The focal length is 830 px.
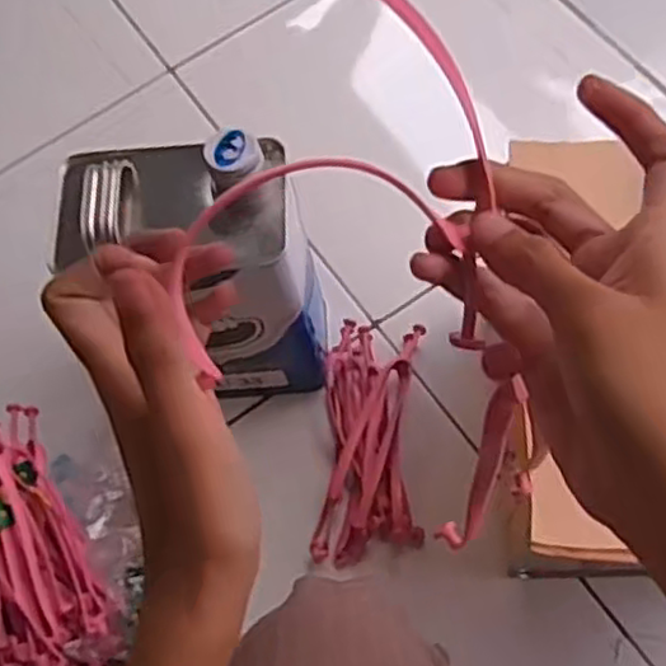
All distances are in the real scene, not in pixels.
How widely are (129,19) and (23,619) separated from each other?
0.690m

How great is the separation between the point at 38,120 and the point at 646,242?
2.701 feet

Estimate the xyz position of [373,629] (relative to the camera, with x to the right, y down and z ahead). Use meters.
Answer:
(0.015, 0.108, 0.295)

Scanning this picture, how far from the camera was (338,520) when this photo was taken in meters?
0.703

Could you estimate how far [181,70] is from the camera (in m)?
0.949

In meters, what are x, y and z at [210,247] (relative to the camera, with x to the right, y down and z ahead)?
(-0.045, -0.031, 0.308)

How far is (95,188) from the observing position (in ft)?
1.935

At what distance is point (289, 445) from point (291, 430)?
0.014m

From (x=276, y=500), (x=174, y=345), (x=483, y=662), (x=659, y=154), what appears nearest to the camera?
(x=174, y=345)

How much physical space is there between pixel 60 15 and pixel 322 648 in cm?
90.7

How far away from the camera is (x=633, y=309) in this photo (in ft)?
0.775

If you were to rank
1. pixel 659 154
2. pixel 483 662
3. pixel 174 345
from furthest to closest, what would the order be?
1. pixel 483 662
2. pixel 659 154
3. pixel 174 345

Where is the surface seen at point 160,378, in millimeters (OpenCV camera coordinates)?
(-49, 13, 237)

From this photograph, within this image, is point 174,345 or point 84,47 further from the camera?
point 84,47

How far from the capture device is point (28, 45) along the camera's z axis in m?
0.980

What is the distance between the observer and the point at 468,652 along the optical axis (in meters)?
0.667

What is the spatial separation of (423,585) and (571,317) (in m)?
0.494

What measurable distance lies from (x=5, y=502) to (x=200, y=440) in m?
0.437

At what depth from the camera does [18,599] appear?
603mm

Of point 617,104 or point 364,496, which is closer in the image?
point 617,104

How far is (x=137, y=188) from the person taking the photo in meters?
0.620

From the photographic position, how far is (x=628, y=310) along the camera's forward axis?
0.236 metres

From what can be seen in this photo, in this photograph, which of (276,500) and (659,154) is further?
(276,500)
